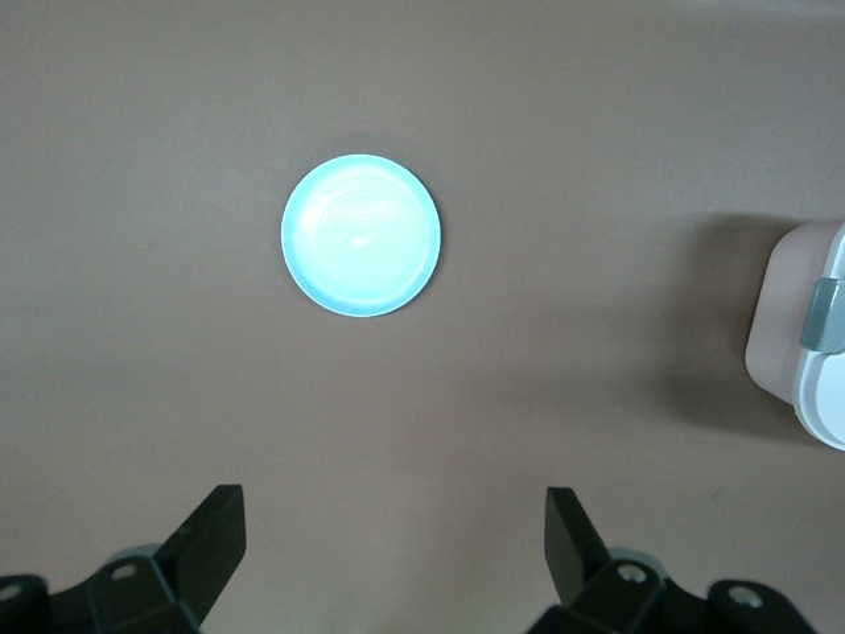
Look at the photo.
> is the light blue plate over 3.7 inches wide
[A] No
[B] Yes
B
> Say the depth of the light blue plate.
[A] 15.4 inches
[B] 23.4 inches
B
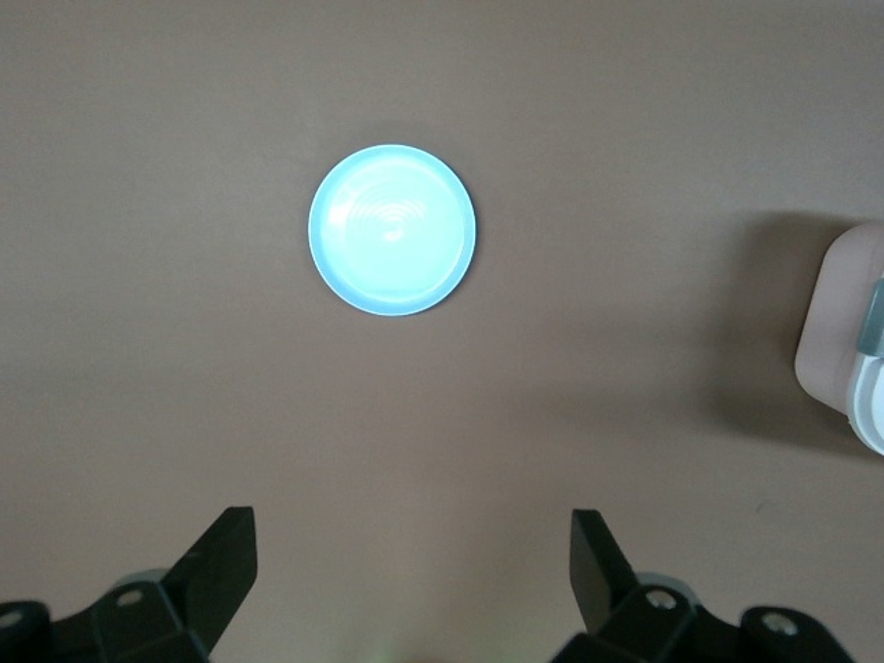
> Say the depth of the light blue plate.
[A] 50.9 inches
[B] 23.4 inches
B
